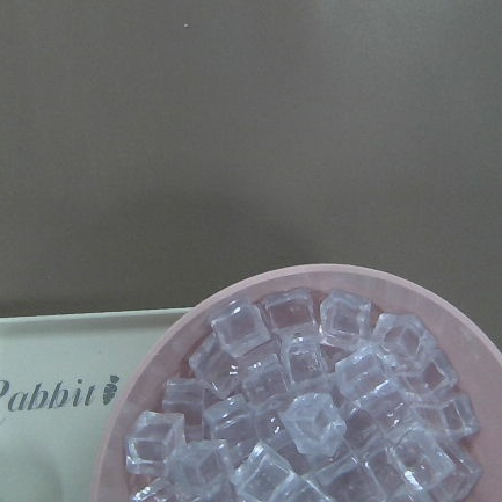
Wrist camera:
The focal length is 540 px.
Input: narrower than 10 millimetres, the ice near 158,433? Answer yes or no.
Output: No
